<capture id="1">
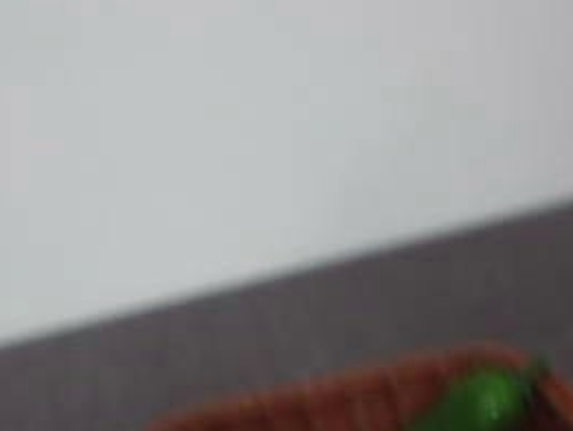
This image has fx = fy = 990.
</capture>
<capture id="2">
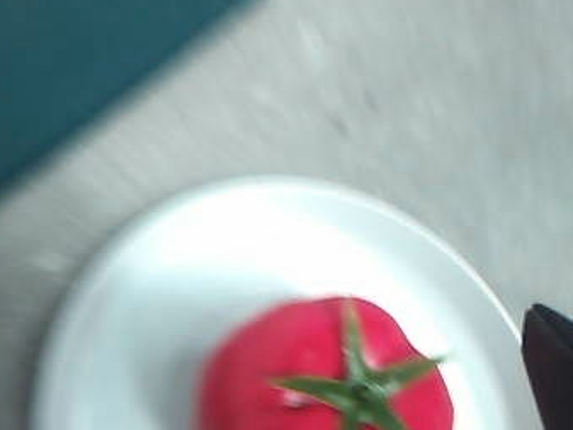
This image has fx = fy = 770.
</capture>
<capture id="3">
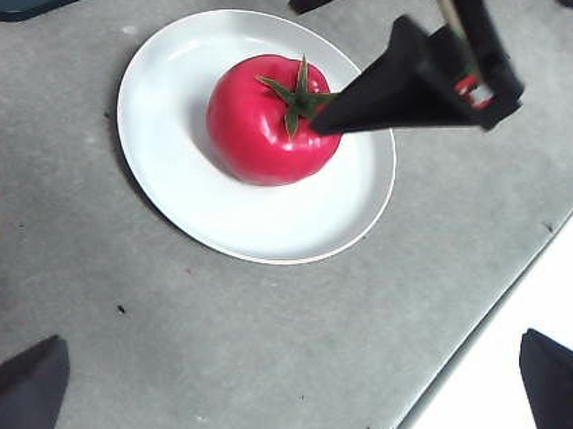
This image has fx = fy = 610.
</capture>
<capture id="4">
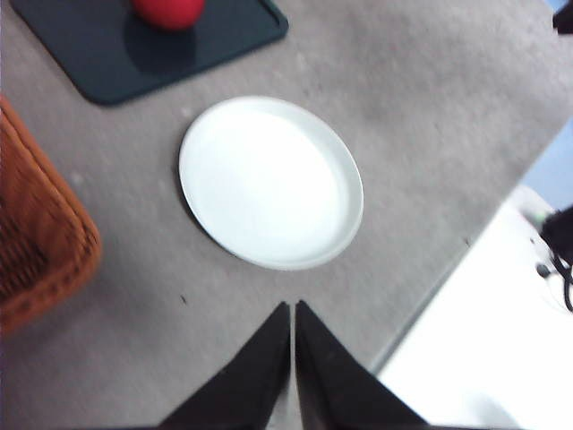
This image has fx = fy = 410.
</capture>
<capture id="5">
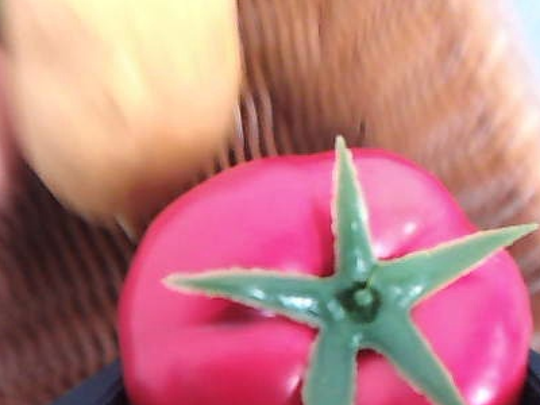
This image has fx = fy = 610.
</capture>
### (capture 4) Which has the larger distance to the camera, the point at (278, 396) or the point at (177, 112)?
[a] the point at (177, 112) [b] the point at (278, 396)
a

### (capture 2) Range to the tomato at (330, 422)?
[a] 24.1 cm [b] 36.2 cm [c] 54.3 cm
a

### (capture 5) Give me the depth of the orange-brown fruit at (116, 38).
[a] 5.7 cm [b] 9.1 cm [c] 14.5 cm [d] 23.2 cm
c

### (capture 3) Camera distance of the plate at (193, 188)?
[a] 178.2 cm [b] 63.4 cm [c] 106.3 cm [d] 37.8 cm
d

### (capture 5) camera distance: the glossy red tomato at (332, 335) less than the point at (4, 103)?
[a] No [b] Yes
b

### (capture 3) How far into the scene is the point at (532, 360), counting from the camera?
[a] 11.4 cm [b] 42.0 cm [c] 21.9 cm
a

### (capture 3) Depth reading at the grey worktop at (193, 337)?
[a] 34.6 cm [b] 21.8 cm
a

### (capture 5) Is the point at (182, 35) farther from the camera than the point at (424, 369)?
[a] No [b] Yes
b

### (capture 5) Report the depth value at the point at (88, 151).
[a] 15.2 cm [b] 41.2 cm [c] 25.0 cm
a

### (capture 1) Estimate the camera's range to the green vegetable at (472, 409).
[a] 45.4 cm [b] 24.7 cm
a

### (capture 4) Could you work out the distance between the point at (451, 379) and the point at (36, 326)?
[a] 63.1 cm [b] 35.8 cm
b

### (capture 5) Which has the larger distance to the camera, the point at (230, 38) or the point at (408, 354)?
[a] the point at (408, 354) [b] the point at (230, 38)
b

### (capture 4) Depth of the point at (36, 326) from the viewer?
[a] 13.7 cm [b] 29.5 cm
b

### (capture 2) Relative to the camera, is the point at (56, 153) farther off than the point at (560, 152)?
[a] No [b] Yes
a

